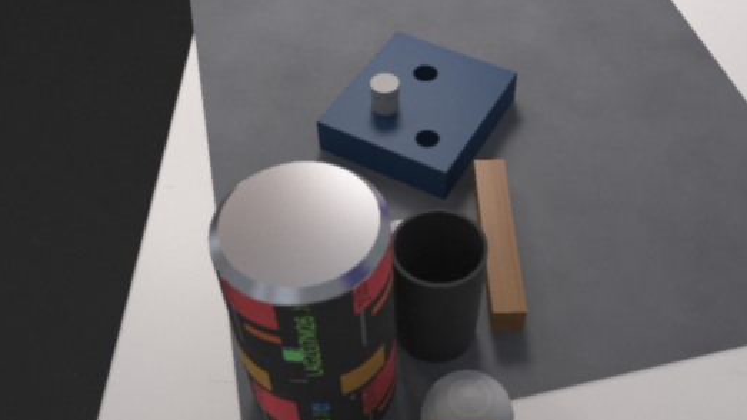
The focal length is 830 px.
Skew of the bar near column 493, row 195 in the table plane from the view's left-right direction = 89°
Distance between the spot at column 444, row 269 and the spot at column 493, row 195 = 6.1cm
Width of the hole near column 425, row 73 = 1.5cm
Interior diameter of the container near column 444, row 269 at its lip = 3.9cm
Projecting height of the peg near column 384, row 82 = 1.7cm
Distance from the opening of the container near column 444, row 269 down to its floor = 6.2cm
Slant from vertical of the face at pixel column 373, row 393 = 0°
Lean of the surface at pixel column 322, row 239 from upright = 90°
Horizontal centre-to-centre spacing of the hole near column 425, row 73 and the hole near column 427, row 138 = 5.6cm
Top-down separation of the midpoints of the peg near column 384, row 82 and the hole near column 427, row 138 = 3.6cm
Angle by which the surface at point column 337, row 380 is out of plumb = 0°
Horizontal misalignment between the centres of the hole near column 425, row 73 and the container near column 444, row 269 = 16.5cm
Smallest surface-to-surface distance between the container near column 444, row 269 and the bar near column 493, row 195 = 0.6cm
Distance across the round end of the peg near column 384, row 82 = 1.6cm
